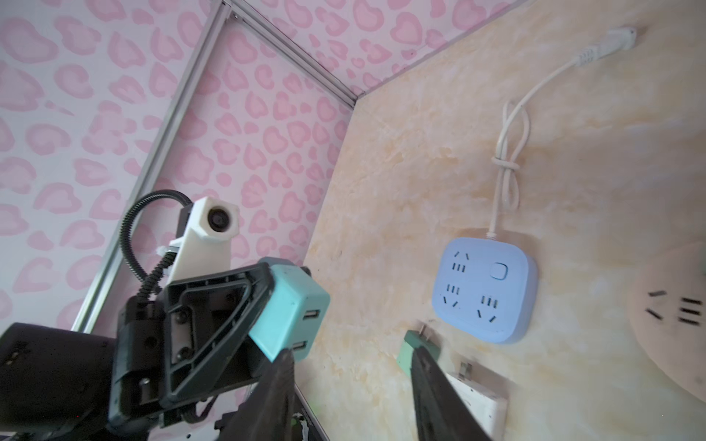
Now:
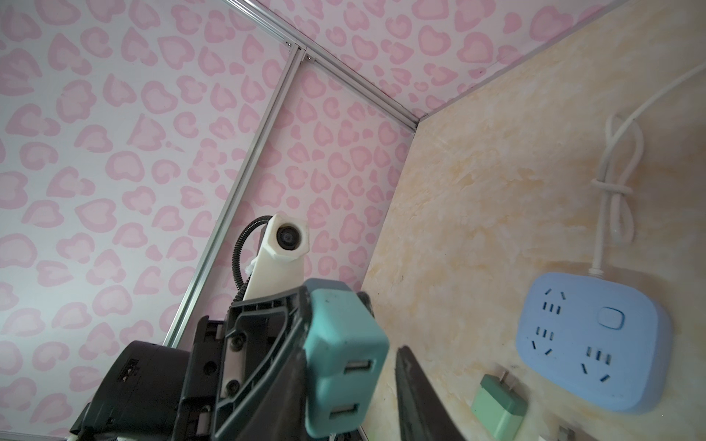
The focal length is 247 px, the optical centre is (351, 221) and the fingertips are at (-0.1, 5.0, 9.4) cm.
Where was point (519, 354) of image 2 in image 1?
[435, 309]
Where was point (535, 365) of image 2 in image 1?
[446, 316]
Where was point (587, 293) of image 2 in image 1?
[484, 252]
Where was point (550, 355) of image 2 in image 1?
[456, 306]
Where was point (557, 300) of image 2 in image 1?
[463, 261]
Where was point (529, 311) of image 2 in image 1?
[442, 272]
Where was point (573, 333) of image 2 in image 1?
[473, 286]
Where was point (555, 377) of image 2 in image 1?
[459, 323]
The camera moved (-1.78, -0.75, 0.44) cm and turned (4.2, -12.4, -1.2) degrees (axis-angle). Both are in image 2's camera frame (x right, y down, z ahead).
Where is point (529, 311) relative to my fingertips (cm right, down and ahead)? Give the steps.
Same point in image 1: (442, 272)
Lens distortion: small
Without the rotation = (442, 272) rotated by (-4.2, 12.4, 1.2) degrees = (510, 301)
Parallax in x = 510 - 529 = -19 px
Pixels from centre = 510 - 351 = 159 px
Depth = (focal length · move right - pixels from centre · move ahead) / parallax = (247 · (-1.78) - 159 · 0.44) / (-19) = (-439.66 - 69.96) / (-19) = -509.62 / (-19) = 26.8 cm
Right of the camera ≈ 19.4 cm
Down from the camera ≈ 9.2 cm
Offset = (right, down, depth) - fingertips = (19.4, 9.2, 26.8) - (-0.1, 5.0, 9.4) = (19.5, 4.2, 17.4) cm
If I closed now, would that point be between the fingertips? no
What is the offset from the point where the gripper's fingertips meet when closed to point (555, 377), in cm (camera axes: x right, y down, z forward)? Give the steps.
Same point in image 1: (459, 323)
Lens distortion: small, but non-square pixels can throw off triangulation
Estimated depth ≈ 22.7 cm
Right of the camera ≈ 18.9 cm
Down from the camera ≈ 13.4 cm
Offset = (right, down, depth) - fingertips = (18.9, 13.4, 22.7) - (-0.1, 5.0, 9.4) = (19.0, 8.4, 13.3) cm
If I closed now, would that point be between the fingertips? no
